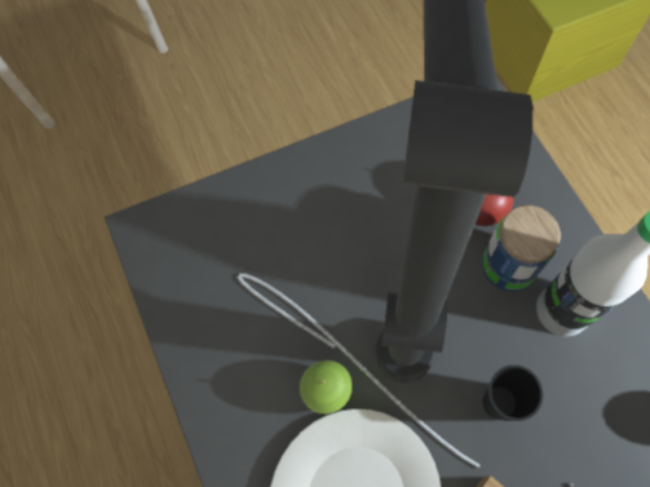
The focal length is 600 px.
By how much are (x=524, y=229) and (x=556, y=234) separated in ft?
0.14

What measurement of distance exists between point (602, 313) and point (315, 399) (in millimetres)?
363

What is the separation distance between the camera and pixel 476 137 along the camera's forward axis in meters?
0.30

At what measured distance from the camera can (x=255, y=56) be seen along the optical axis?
182.9 cm

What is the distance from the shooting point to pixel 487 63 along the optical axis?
349mm

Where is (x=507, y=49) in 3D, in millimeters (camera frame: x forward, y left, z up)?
(1658, -526, 563)

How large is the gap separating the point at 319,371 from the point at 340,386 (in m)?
0.03

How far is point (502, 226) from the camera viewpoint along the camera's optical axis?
72.5cm

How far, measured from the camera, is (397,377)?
0.76 metres

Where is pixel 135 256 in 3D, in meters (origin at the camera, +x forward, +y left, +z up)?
(0.875, 0.259, -0.017)

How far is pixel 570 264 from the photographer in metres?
0.68

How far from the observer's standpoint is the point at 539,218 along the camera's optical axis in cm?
72.4

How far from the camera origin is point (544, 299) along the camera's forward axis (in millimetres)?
771

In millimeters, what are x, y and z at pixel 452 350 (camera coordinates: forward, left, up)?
(795, -174, -146)

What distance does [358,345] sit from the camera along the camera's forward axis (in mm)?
806
